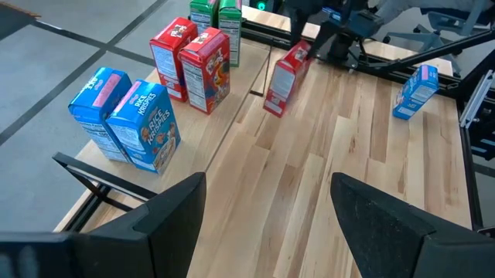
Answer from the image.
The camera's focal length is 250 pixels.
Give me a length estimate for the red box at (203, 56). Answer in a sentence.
Physically, the red box at (203, 56) is about 129 millimetres in length.
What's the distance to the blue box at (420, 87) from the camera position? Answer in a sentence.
The range from the camera to the blue box at (420, 87) is 583 millimetres.
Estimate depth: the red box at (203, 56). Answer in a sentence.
Looking through the camera, the red box at (203, 56) is about 353 millimetres away.
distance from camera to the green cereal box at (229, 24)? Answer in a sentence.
The green cereal box at (229, 24) lies at roughly 434 millimetres from the camera.
